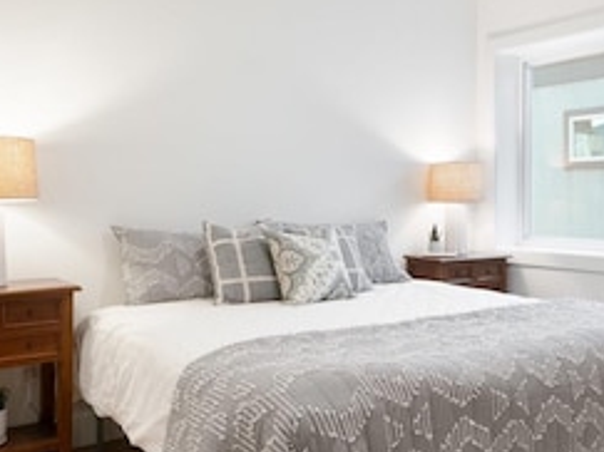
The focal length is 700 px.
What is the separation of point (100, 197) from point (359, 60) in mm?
1722

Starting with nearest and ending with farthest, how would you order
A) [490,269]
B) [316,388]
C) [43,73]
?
[316,388]
[43,73]
[490,269]

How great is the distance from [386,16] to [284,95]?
0.92m

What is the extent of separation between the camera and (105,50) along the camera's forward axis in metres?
3.40

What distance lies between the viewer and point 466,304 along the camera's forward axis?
2.99 m

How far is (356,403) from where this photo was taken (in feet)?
5.78

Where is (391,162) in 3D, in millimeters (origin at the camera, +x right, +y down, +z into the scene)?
(573, -399, 4329)

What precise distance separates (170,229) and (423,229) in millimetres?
1711

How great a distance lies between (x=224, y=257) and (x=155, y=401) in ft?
3.22

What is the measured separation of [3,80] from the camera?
3.19 m

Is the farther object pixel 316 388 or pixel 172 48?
pixel 172 48

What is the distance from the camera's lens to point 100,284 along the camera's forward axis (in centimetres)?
341

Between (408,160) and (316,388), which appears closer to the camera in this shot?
(316,388)

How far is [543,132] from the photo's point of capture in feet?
15.1

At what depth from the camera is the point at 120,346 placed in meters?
2.74

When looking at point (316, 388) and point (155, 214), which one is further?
point (155, 214)

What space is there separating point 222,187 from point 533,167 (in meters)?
2.22

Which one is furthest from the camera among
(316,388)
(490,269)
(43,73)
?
(490,269)

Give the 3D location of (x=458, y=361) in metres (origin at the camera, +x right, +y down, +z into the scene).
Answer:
(0.45, 0.38, 1.98)

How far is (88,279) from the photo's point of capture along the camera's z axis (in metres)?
3.37

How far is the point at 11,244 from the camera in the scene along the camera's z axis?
10.6ft

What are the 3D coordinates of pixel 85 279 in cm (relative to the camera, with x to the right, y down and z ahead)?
(-97, 24, 337)

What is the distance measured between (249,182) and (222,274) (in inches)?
29.6
